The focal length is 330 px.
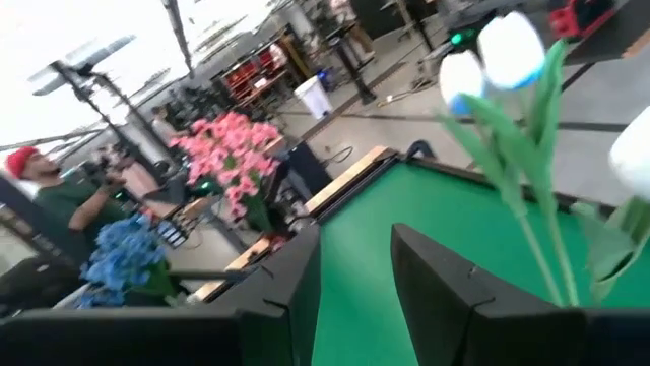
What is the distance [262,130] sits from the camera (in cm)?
69.8

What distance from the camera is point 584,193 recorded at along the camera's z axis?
147.8cm

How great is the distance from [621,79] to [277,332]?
265.4 centimetres

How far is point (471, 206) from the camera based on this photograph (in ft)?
1.937

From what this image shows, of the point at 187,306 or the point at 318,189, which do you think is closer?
the point at 187,306

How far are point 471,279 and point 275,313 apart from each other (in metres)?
0.040

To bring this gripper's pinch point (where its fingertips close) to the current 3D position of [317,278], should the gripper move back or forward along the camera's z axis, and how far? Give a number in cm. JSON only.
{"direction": "back", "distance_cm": 2.2}

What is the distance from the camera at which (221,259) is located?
2.841m

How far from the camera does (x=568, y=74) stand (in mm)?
2292

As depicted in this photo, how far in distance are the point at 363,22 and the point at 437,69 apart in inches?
80.00

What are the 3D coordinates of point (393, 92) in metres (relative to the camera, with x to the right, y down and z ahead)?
(0.898, -1.136, 4.242)

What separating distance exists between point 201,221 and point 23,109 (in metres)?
3.307

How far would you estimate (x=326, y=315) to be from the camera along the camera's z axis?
0.592 m

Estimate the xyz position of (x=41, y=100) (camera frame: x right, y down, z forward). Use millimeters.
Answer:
(-3285, -932, 3806)

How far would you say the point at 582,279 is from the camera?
384mm

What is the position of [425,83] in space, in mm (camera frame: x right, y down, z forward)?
(1178, -1121, 3828)

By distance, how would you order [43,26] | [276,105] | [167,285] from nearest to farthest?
[167,285] < [43,26] < [276,105]

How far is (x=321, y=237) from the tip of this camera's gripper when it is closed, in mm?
727

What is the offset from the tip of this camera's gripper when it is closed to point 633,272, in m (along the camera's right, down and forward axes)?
(0.327, 0.083, 0.249)

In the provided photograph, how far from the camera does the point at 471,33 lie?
10.411 ft

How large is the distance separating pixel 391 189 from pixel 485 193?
0.247 metres

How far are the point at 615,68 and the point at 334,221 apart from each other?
7.535ft

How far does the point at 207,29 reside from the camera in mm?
4576

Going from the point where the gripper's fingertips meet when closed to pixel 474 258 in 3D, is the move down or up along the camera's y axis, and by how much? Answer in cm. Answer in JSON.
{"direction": "down", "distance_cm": 10.0}

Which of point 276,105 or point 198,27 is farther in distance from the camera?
point 276,105

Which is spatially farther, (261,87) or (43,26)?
(261,87)

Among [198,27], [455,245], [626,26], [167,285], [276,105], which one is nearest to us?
[455,245]
